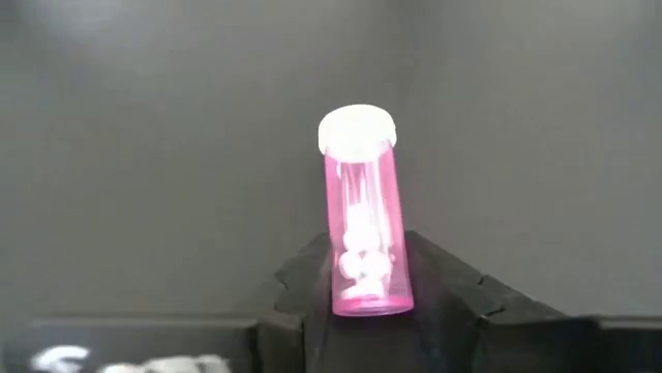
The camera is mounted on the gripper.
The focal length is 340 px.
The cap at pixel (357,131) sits 10.7 cm from the camera.
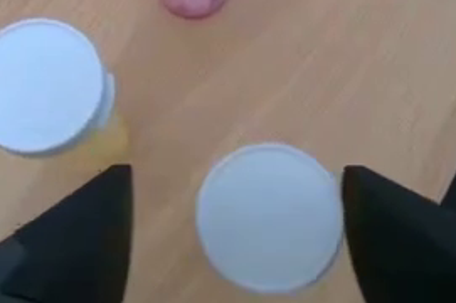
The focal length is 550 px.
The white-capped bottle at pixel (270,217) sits 9.9 cm from the camera.
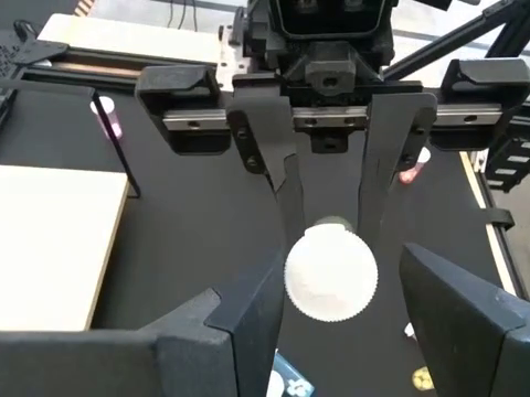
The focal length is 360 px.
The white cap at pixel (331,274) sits 9.7 cm from the camera.
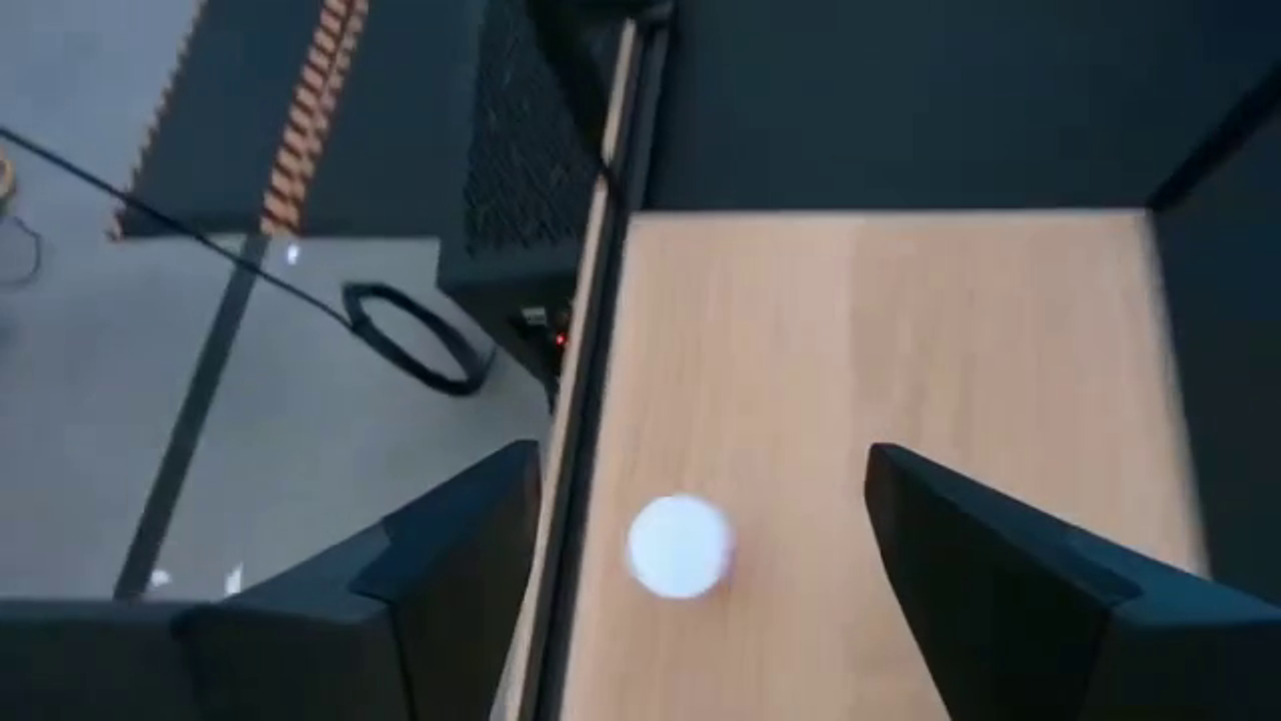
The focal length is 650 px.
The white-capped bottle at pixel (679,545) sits 17.2 cm from the camera.
